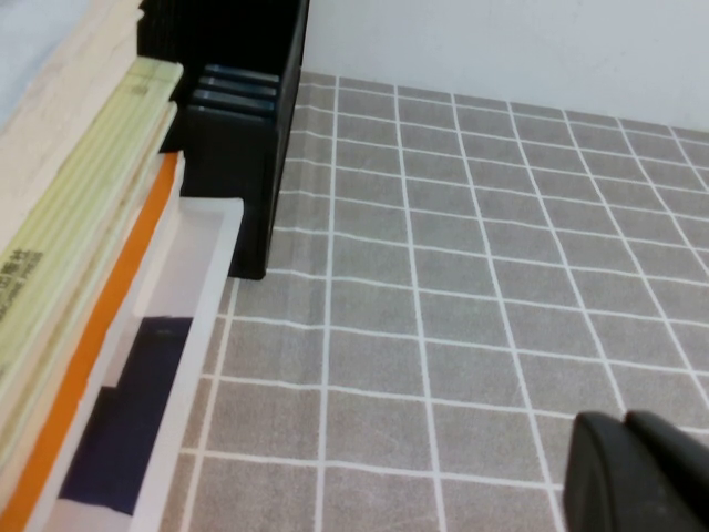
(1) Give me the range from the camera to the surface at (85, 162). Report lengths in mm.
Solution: 209 mm
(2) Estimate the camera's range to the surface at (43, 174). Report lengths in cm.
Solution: 19.1 cm
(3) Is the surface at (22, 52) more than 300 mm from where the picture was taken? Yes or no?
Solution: no
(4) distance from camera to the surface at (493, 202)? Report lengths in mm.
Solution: 462 mm
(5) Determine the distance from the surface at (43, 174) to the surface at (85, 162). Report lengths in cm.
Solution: 2.0 cm
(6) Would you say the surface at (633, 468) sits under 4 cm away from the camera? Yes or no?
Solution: no
